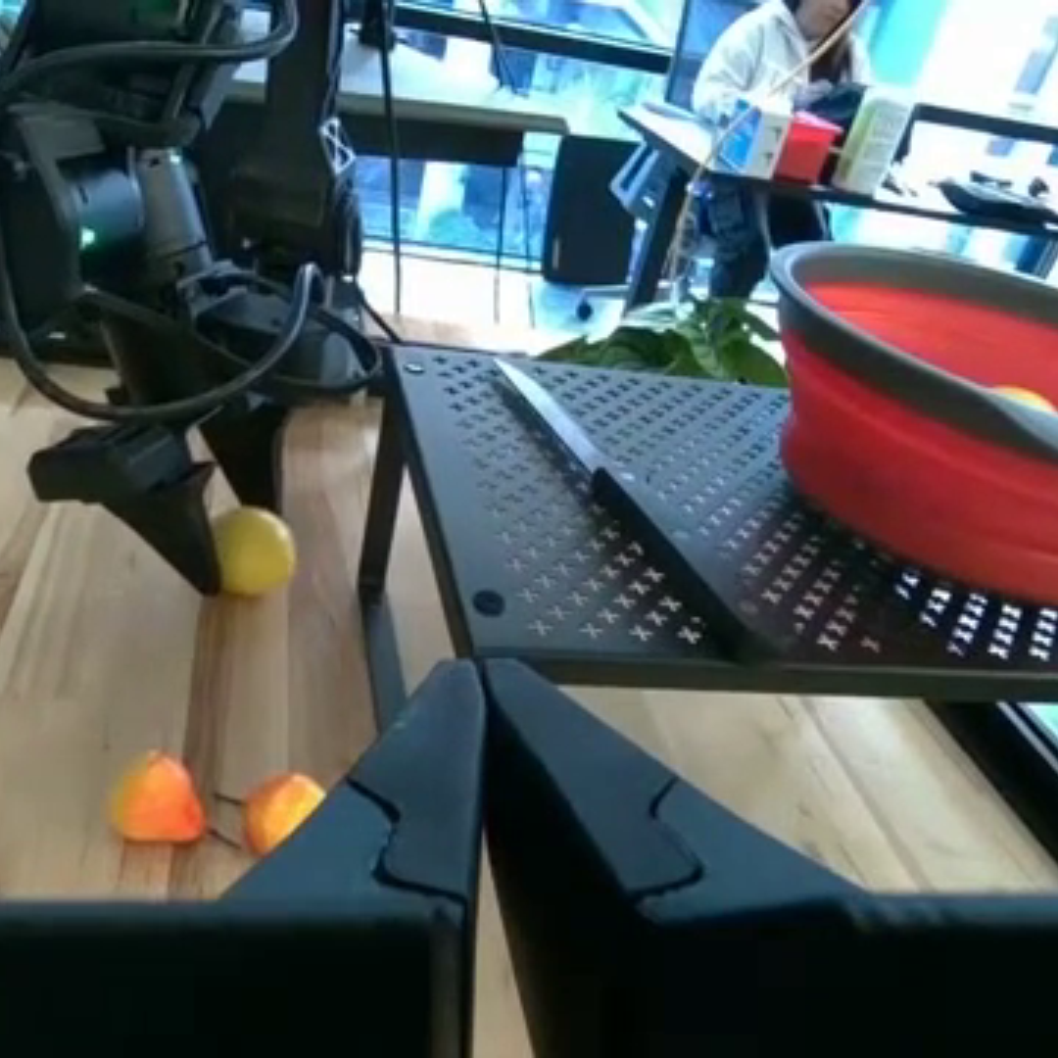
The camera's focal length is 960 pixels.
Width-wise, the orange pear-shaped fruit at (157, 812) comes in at 30 mm.
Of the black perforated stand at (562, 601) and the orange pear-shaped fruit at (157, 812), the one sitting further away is the orange pear-shaped fruit.
